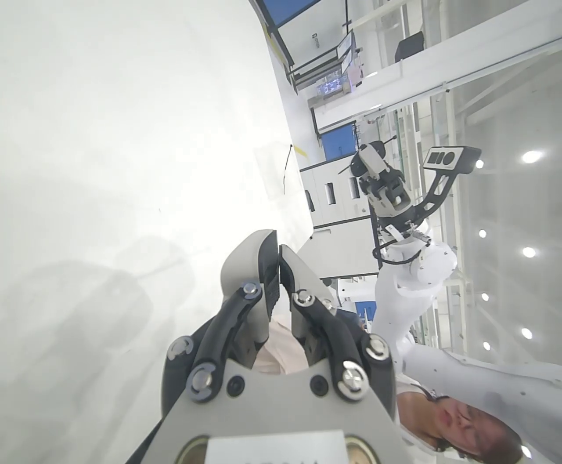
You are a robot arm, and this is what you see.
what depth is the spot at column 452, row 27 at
2.66 m

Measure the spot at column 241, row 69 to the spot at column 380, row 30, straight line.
4.85 m

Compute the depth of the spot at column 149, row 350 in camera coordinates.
0.14 m

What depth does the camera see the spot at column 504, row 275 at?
3.07 m

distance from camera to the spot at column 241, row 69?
0.35 m

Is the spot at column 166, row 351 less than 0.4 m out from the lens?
Yes

